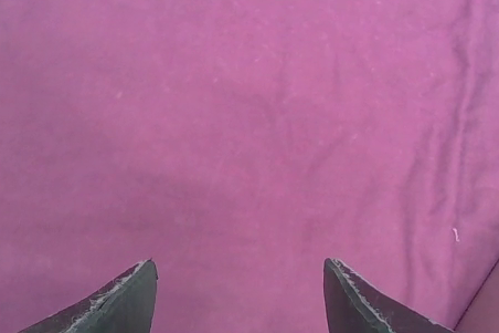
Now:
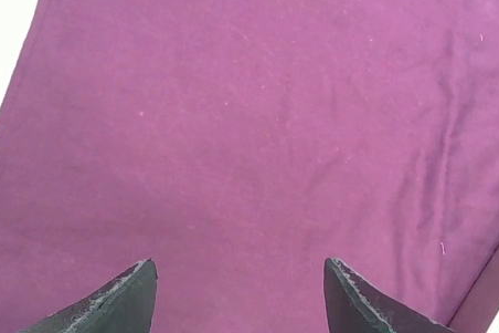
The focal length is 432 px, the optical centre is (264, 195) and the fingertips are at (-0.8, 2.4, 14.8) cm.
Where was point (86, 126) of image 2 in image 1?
[57, 112]
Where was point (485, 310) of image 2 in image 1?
out of view
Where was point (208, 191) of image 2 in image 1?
[197, 180]
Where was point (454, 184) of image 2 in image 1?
[469, 164]
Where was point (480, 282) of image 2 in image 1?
[498, 271]
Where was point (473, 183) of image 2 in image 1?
[490, 162]
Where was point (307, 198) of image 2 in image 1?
[308, 184]
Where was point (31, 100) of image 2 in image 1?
out of view
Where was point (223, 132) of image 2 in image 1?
[213, 112]
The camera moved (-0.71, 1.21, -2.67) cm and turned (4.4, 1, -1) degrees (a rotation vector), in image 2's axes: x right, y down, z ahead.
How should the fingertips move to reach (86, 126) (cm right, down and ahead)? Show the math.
Match in image 1: (57, 112)
Lens distortion: small
Without the rotation = (57, 112) rotated by (-4.4, -1, 1) degrees = (51, 142)
Parallax in x = 51 - 86 = -35 px
Pixels from centre = 51 - 264 = -213 px
Depth = (focal length · move right - pixels from centre · move ahead) / parallax = (432 · (-0.71) - (-213) · (-2.67)) / (-35) = (-306.72 - 568.71) / (-35) = -875.43 / (-35) = 25.0 cm
Right of the camera = (x - centre x) · depth / focal length = (86 - 264) · 25.0 / 432 = -10.3 cm
Down from the camera = (y - centre y) · depth / focal length = (126 - 195) · 25.0 / 432 = -4.0 cm
From the fingertips = (right, down, depth) - fingertips = (-10.3, -4.0, 25.0) - (-0.8, 2.4, 14.8) = (-9.5, -6.4, 10.2) cm
Between the fingers? no
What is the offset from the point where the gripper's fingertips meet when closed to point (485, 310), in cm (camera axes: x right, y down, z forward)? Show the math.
Match in image 1: out of view, so can't triangulate
Estimated depth ≈ 28.9 cm
Right of the camera ≈ 14.9 cm
Down from the camera ≈ 7.8 cm
From the fingertips = (right, down, depth) - fingertips = (14.9, 7.8, 28.9) - (-0.8, 2.4, 14.8) = (15.7, 5.4, 14.1) cm
Between the fingers? no
